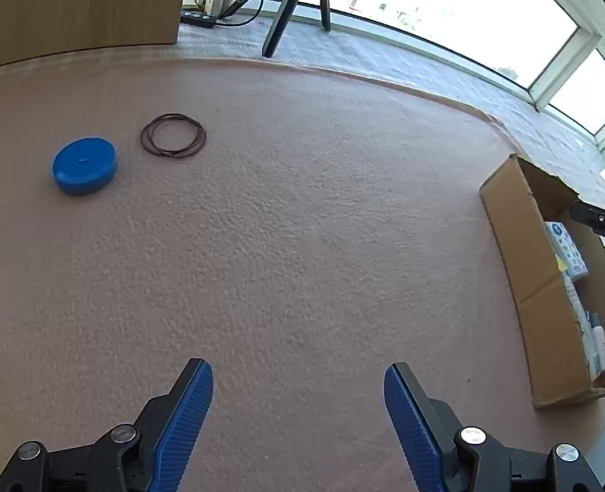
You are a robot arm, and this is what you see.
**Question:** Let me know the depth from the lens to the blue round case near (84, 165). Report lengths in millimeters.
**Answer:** ~204 millimeters

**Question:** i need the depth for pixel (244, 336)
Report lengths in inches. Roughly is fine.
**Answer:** ~8 inches

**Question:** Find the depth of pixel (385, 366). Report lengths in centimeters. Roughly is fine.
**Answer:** ~21 centimeters

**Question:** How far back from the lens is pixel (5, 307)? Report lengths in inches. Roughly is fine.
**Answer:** ~6 inches

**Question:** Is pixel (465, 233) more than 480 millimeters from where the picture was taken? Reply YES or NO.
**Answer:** NO

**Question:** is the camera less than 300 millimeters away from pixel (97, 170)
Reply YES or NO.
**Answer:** YES

